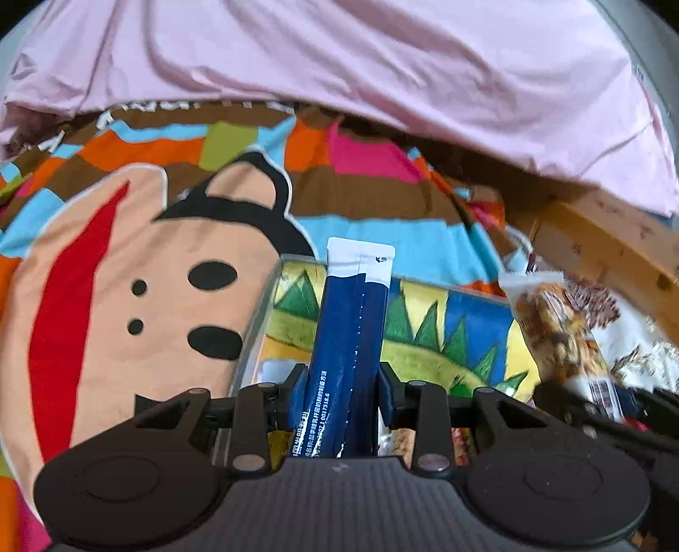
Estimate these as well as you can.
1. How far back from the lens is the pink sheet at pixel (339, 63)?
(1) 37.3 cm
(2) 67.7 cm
1
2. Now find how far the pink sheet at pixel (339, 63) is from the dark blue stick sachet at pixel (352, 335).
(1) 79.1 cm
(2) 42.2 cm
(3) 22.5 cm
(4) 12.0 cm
2
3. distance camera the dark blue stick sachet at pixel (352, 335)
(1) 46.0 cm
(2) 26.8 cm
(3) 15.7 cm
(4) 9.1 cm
3
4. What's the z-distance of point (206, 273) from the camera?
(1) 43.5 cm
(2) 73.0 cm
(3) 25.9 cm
3
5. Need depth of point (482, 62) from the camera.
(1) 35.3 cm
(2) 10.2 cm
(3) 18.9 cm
1
